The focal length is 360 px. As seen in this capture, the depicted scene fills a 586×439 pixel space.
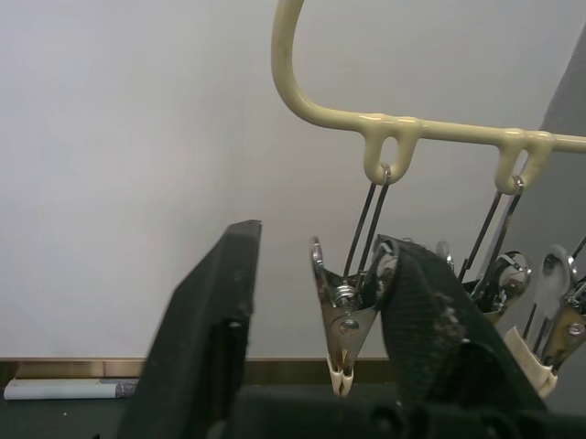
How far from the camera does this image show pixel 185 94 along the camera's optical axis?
538mm

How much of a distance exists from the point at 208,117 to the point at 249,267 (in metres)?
0.524

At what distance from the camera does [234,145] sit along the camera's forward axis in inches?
22.87

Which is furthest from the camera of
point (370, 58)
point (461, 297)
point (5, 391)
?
point (5, 391)

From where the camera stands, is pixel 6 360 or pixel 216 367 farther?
pixel 6 360

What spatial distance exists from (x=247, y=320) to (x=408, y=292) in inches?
1.47

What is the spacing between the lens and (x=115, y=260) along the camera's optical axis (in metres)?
0.668

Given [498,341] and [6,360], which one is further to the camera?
[6,360]

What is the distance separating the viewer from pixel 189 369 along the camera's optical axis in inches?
2.18

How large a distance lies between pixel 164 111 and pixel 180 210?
0.572ft

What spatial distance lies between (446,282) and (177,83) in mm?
544

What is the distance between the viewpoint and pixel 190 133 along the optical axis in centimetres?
56.8

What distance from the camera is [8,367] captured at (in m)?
0.752

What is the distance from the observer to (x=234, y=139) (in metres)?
0.576

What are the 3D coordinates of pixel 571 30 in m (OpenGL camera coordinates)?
(0.425, 0.287, -0.540)

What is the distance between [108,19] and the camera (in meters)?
0.475

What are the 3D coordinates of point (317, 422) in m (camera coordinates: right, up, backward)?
(0.003, -0.026, -0.045)
